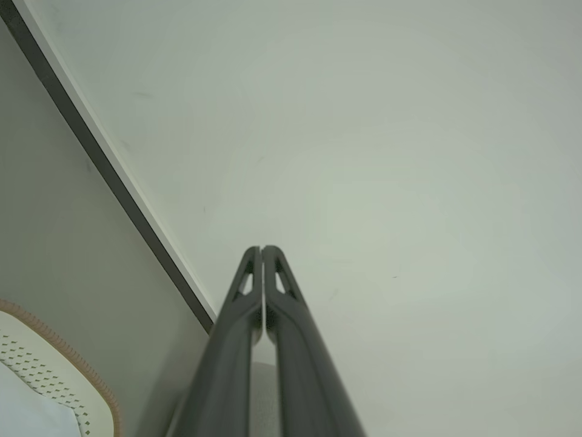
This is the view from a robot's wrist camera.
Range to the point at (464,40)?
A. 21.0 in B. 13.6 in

A. 21.0 in

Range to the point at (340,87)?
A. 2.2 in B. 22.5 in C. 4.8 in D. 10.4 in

B. 22.5 in

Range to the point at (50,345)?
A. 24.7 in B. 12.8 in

B. 12.8 in

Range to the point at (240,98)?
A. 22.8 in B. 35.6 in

A. 22.8 in

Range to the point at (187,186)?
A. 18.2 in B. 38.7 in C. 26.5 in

C. 26.5 in

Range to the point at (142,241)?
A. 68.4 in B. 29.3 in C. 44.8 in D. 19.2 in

B. 29.3 in

